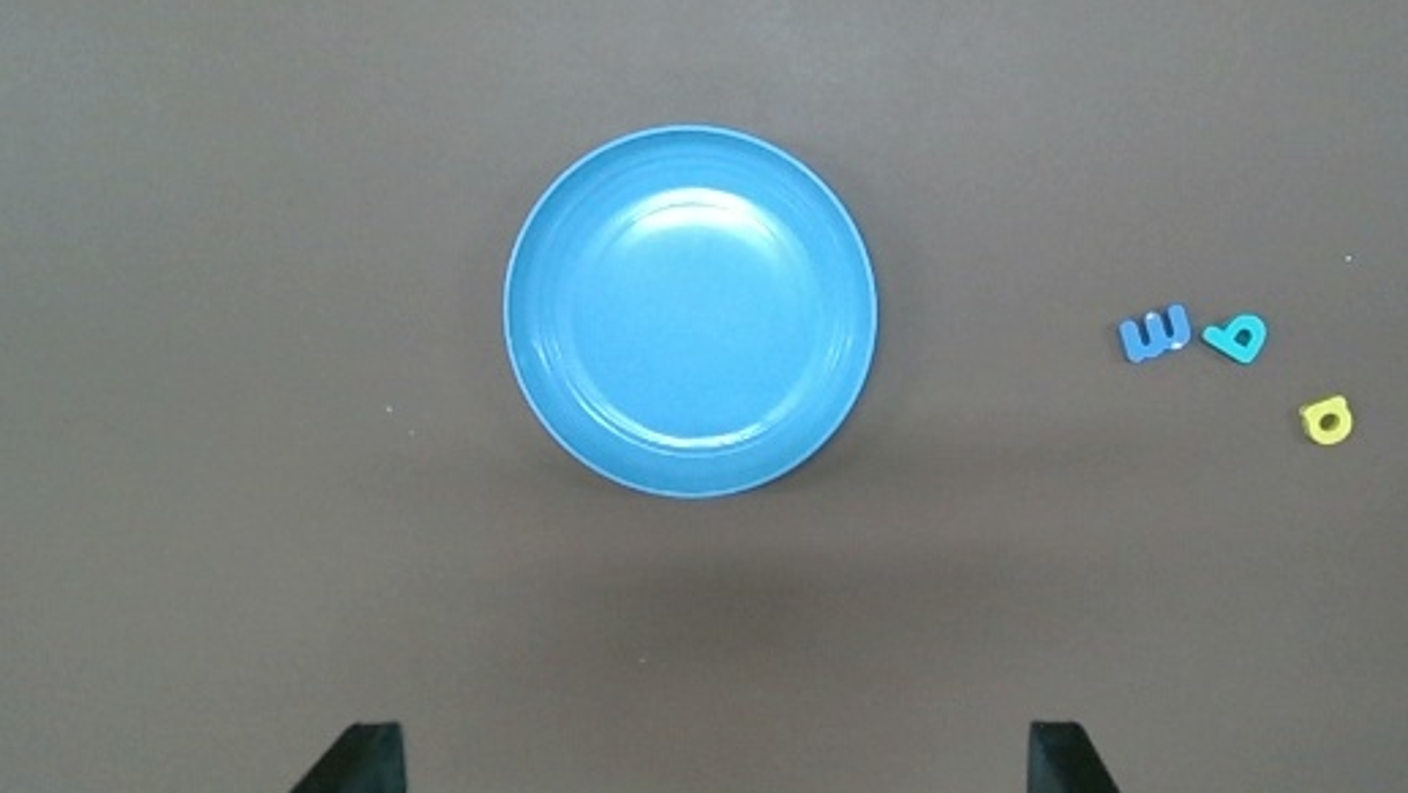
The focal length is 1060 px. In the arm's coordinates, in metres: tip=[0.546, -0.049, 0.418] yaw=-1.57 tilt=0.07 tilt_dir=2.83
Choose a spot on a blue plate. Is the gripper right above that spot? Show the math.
Blue plate: pixel (695, 312)
Where the gripper would land: (785, 345)
Error right in the picture ≈ -0.048 m
Error up in the picture ≈ 0.018 m
Picture right, in the arm's axes = (cos(yaw), sin(yaw)) = (cos(-1.57), sin(-1.57)) = (0.001, -1.000)
Picture up, in the arm's axes = (-sin(yaw), cos(yaw)) = (1.000, 0.001)
Move = error right × picture right + error up × picture up = -0.048 × (0.001, -1.000) + 0.018 × (1.000, 0.001) = (0.018, 0.048) m
Goal = tip + move = (0.546, -0.049) + (0.018, 0.048) = (0.564, -0.001) m
Length of the move = √(0.018² + 0.048²) = 0.051 m
Lined up (within 0.02 m)? 0.051 ≥ 0.02, so no
